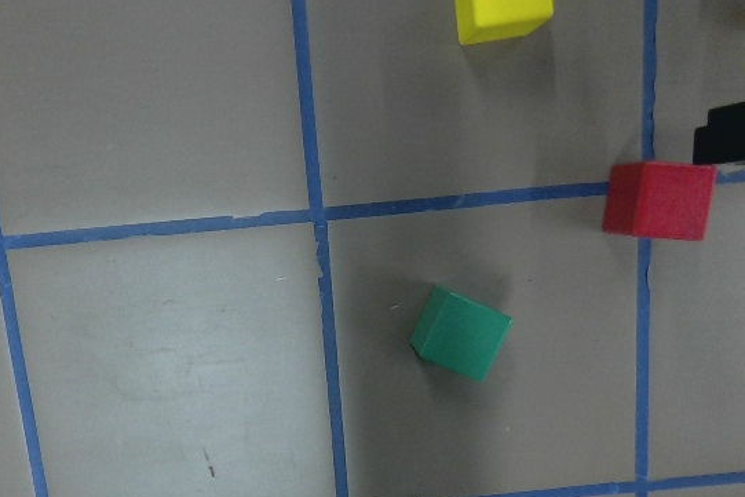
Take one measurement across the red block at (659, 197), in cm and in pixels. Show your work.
Physical size ~ 4.7 cm
Opposite edges: (656, 236), (662, 162)
Size in the image = sqrt((662 - 656)**2 + (236 - 162)**2) = 74 px
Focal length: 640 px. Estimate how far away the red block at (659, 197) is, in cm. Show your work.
Depth = focal length * physical size / size in the image = 640 * 4.7 / 74 = 40.6 cm
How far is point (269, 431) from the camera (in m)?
0.505
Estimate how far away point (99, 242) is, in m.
0.472
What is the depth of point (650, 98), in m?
0.451
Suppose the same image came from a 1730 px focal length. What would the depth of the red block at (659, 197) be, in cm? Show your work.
Depth = focal length * physical size / size in the image = 1730 * 4.7 / 74 = 109.9 cm
